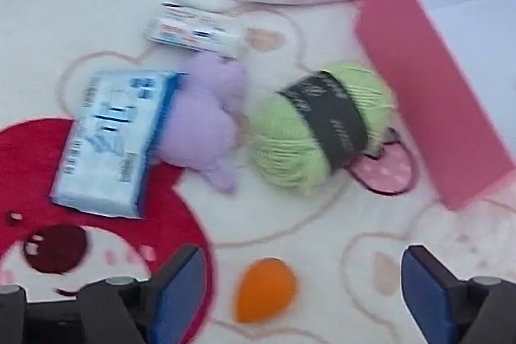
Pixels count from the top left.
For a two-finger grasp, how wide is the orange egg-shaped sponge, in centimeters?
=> 4.3
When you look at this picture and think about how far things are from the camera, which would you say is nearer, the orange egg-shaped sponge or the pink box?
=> orange egg-shaped sponge
